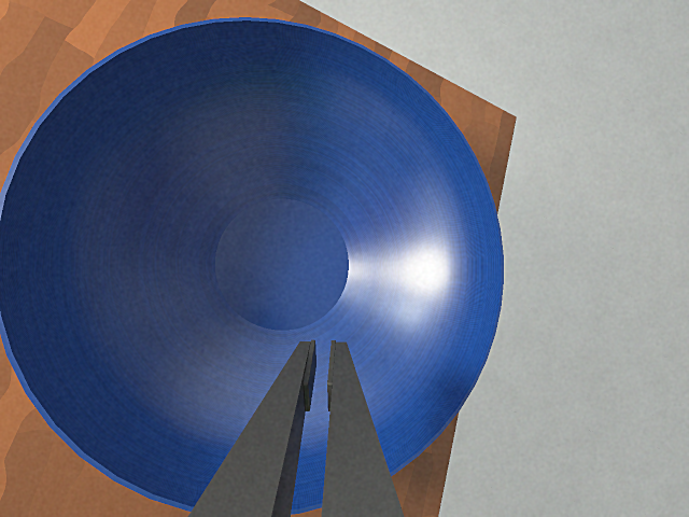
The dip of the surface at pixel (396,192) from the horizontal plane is 42 degrees.
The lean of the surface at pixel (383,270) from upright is 53 degrees.
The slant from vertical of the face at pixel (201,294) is 57 degrees.
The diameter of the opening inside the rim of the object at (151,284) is 226 mm.
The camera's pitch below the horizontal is 72 degrees.
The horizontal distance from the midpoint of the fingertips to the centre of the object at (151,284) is 44 mm.
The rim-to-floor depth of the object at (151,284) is 77 mm.
